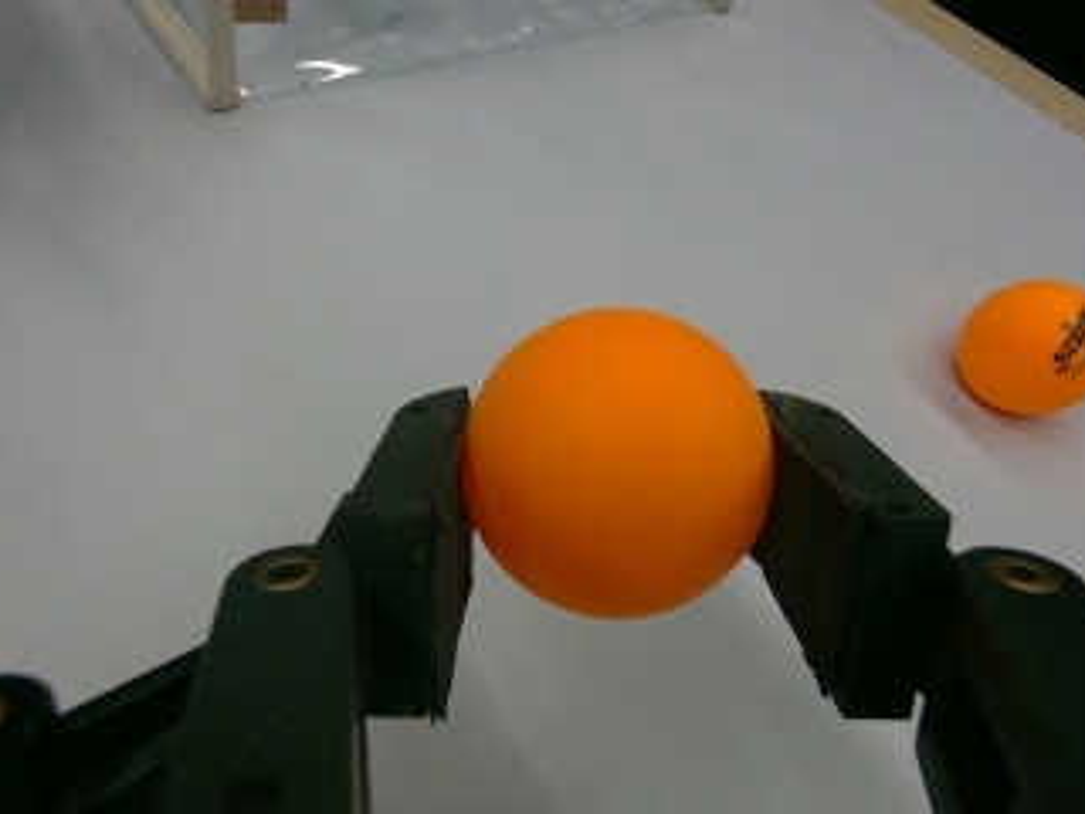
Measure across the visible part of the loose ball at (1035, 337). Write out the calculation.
True size ~ 3.9 cm
Edges: (1035, 279), (1035, 415)
Apparent size = 415 - 279 = 136 px
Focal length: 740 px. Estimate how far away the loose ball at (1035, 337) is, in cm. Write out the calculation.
Depth = focal length * true size / apparent size = 740 * 3.9 / 136 = 21.2 cm
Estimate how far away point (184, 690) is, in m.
0.066
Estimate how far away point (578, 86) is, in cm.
29.5
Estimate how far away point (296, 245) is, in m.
0.218
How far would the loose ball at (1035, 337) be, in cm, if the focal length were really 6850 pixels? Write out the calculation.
Depth = focal length * true size / apparent size = 6850 * 3.9 / 136 = 196.4 cm
